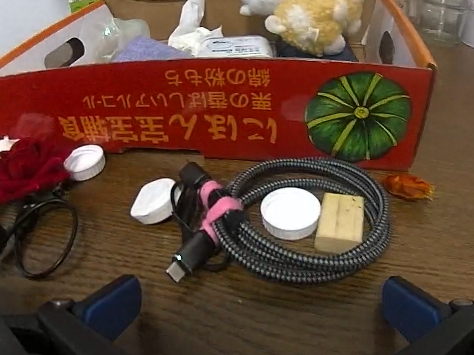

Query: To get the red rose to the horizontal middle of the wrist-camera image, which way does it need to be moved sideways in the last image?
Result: right
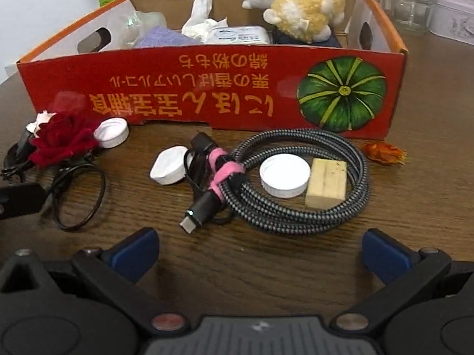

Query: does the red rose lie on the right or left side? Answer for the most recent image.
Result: left
